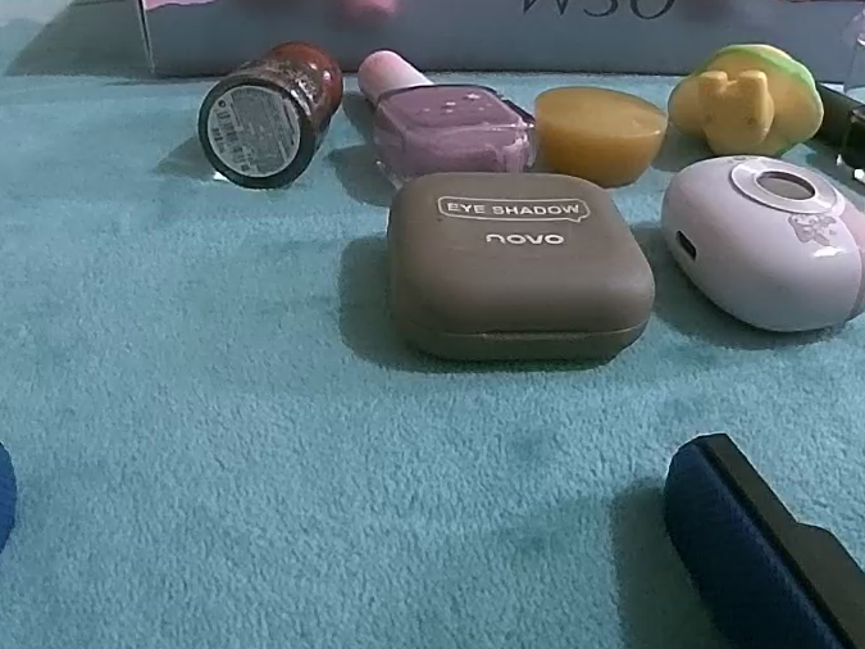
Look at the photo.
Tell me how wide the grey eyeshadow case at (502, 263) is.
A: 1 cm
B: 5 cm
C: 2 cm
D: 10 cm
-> B
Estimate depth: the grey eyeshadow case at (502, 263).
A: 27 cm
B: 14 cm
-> B
